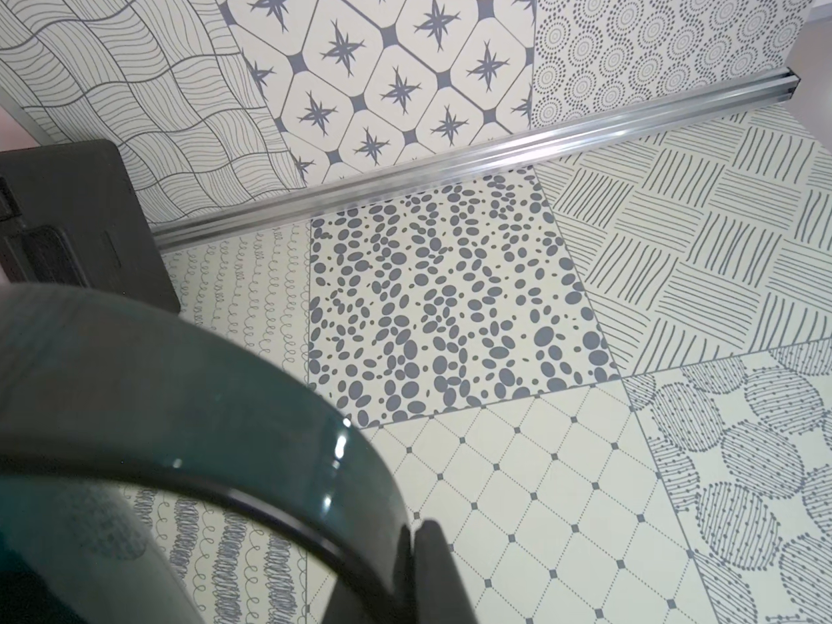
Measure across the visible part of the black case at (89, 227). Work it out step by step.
Real size ≈ 16.9 cm
Opposite edges: (0, 263), (139, 208)
Size in pixels = √((139 - 0)² + (263 - 208)²) = 149 px
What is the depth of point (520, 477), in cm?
43.3
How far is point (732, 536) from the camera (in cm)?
37.1
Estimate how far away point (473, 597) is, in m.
0.39
